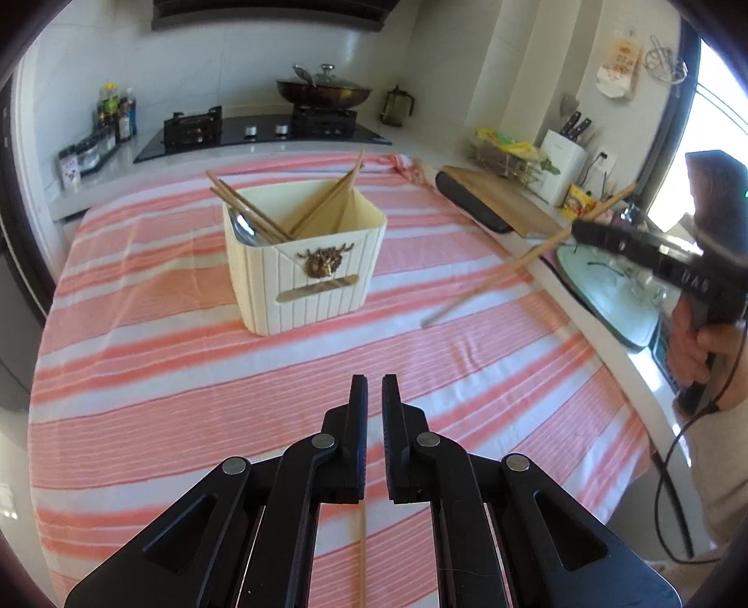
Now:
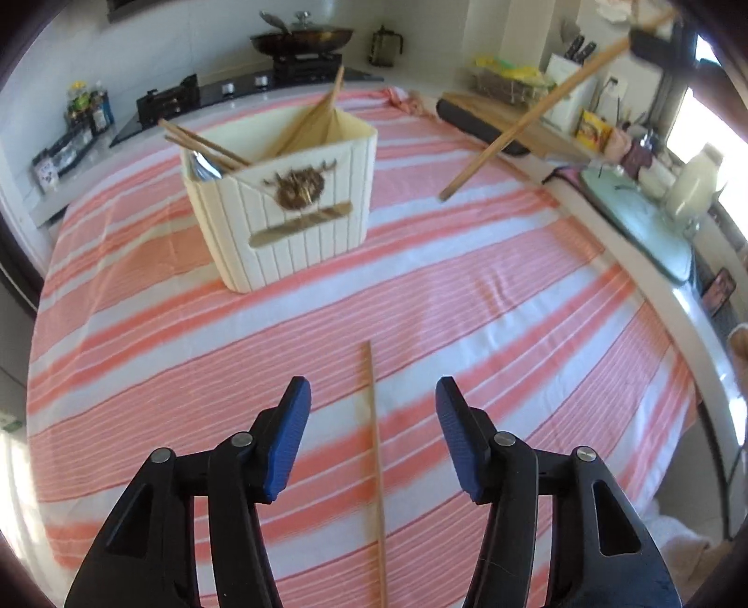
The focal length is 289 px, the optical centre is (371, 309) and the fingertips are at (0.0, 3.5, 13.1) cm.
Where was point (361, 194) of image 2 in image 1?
[367, 269]
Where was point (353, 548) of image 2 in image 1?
[339, 545]
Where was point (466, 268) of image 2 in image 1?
[444, 334]
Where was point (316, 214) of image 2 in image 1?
[331, 281]
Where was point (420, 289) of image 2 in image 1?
[405, 349]
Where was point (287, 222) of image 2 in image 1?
[308, 286]
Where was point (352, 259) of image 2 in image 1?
[352, 319]
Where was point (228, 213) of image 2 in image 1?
[266, 274]
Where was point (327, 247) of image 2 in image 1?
[333, 307]
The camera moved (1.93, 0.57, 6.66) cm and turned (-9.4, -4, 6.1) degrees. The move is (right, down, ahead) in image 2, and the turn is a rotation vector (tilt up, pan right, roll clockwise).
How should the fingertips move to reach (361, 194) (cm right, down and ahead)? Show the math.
Same point in image 1: (367, 269)
Lens distortion: too large to triangulate
Estimated depth ≈ 24.7 cm
Right of the camera ≈ -0.9 cm
Down from the camera ≈ -10.4 cm
Offset = (right, down, depth) − fingertips = (-0.9, -10.4, 24.7) − (0.0, 3.5, 13.1) = (-0.9, -13.9, 11.6) cm
Between the fingers? no
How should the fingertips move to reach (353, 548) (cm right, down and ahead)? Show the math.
Same point in image 1: (339, 545)
Lens distortion: too large to triangulate
Estimated depth ≈ 14.6 cm
Right of the camera ≈ -1.2 cm
Down from the camera ≈ 16.1 cm
Offset = (right, down, depth) − fingertips = (-1.2, 16.1, 14.6) − (0.0, 3.5, 13.1) = (-1.2, 12.6, 1.5) cm
Between the fingers? no
